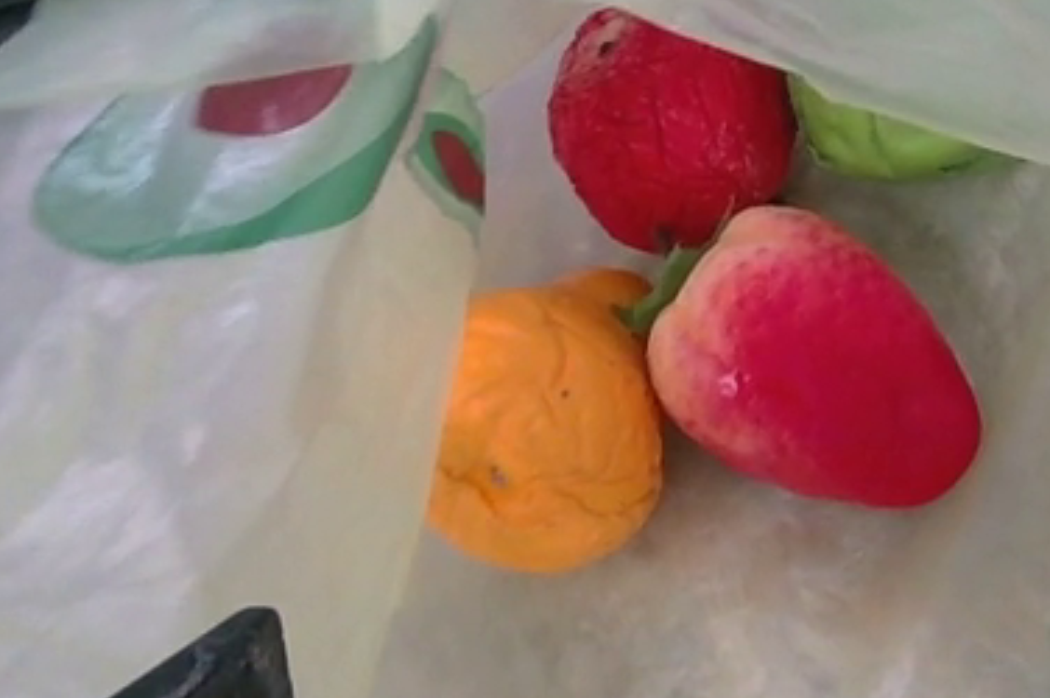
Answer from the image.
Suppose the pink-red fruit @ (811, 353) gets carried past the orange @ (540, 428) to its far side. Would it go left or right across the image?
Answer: Left
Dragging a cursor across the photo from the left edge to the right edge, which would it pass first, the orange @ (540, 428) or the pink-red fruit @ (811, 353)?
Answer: The orange
